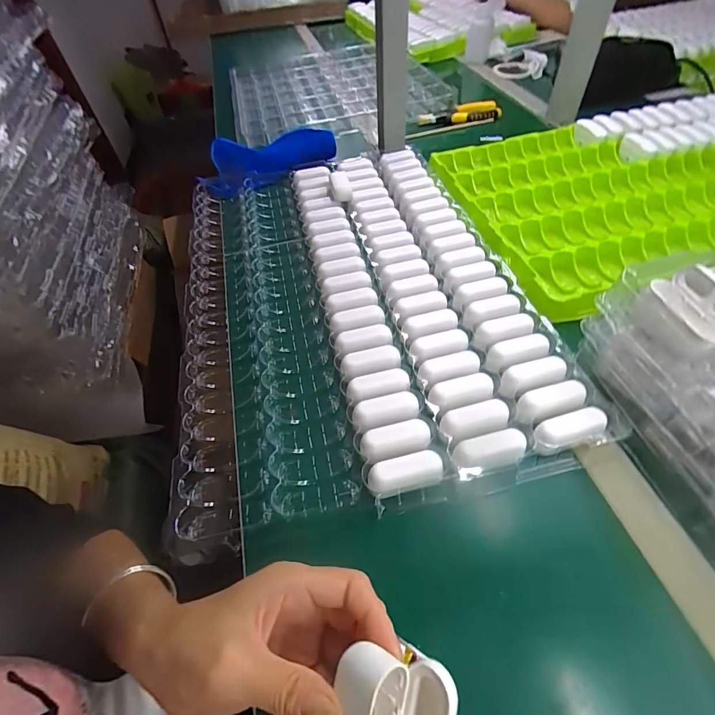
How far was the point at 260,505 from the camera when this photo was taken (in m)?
0.333

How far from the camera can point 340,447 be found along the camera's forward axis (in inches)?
14.25

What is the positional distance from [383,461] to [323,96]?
902 mm

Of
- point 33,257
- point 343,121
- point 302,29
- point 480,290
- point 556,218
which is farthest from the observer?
point 302,29

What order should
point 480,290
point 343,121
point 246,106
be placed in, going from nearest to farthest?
point 480,290
point 343,121
point 246,106

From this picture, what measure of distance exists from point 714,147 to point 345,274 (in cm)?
61.1

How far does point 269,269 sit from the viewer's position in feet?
1.726

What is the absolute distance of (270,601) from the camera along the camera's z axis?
7.98 inches

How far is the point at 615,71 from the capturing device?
79.6cm

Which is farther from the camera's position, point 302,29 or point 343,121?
point 302,29

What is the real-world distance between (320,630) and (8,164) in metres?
0.872

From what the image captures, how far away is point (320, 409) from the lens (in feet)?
1.263

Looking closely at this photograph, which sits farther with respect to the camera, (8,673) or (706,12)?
(706,12)

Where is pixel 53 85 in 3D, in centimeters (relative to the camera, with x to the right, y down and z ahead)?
(-70.1, -62.7, 87.9)

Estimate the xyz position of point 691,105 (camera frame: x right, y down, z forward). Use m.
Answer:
(0.566, -0.427, 0.647)

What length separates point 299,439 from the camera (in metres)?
0.368

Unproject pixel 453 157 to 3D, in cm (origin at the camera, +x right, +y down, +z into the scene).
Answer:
(17.0, -35.3, 67.2)

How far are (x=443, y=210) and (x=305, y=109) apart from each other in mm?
543

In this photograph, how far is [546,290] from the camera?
0.436 m

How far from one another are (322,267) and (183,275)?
2.580 ft

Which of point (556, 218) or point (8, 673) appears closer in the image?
point (8, 673)

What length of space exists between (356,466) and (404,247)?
29.2 centimetres

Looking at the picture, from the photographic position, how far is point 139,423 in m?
1.017
